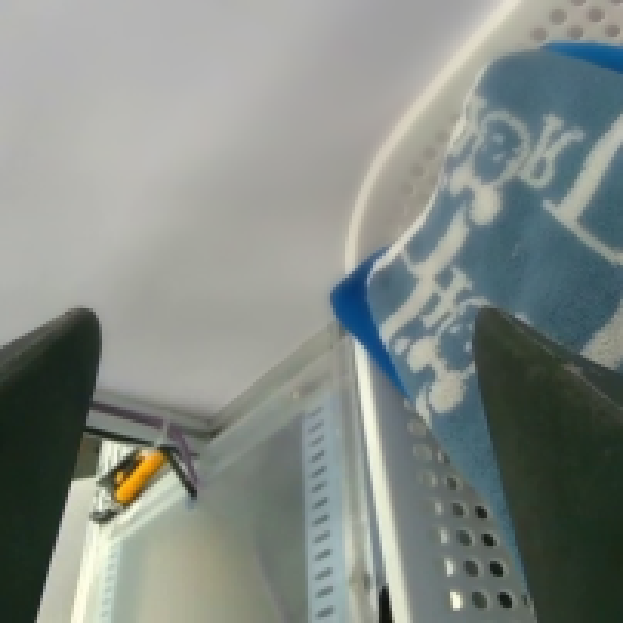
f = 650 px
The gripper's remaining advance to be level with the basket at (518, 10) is 200 mm.
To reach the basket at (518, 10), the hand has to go right.
